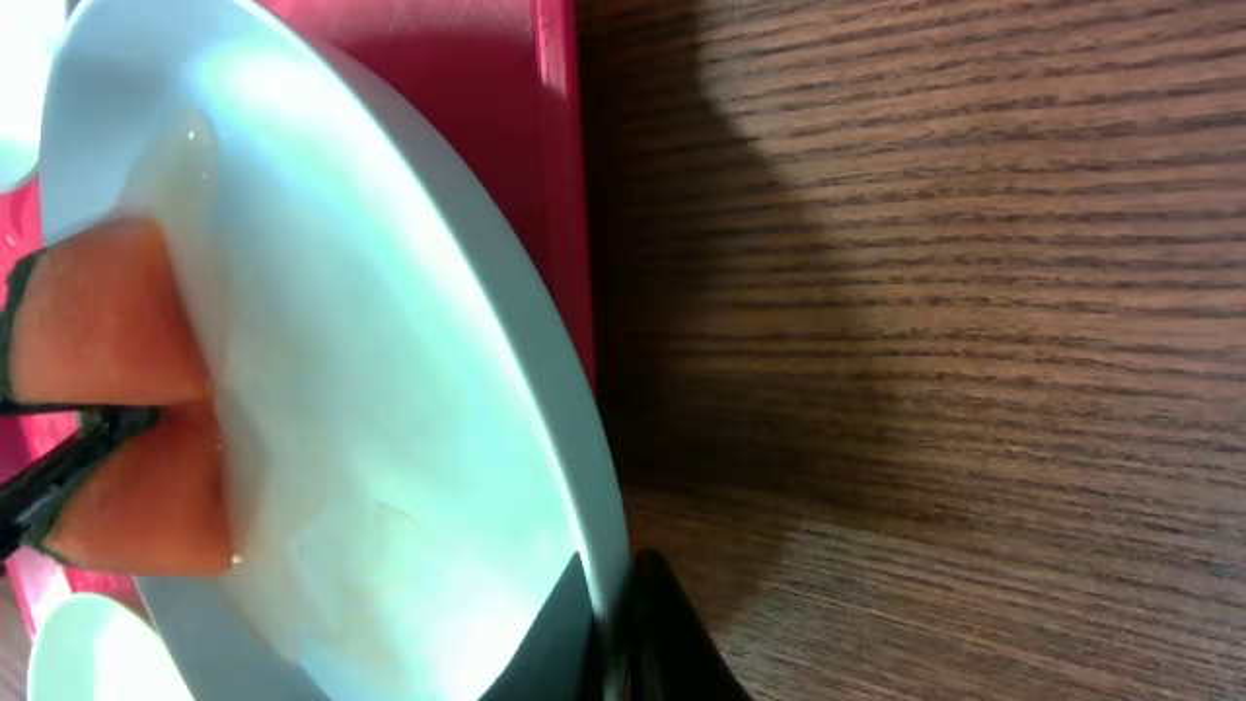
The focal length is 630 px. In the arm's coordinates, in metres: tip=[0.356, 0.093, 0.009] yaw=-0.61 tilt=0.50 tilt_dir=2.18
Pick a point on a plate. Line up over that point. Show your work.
Plate: pixel (421, 483)
Where the gripper would land: (671, 515)
Gap right in the picture: about -0.048 m
Gap up in the picture: about 0.001 m
Picture right, in the arm's axes = (cos(yaw), sin(yaw)) = (cos(-0.61), sin(-0.61)) = (0.820, -0.573)
Picture up, in the arm's axes = (-sin(yaw), cos(yaw)) = (0.573, 0.820)
Move = gap right * picture right + gap up * picture up = -0.048 * (0.820, -0.573) + 0.001 * (0.573, 0.820) = (-0.039, 0.028) m
Goal = tip + move = (0.356, 0.093) + (-0.039, 0.028) = (0.317, 0.121) m
Distance to move = sqrt((-0.039)^2 + 0.028^2) = 0.048 m
Lined up before the move (within 0.02 m)? 0.048 >= 0.02, so no
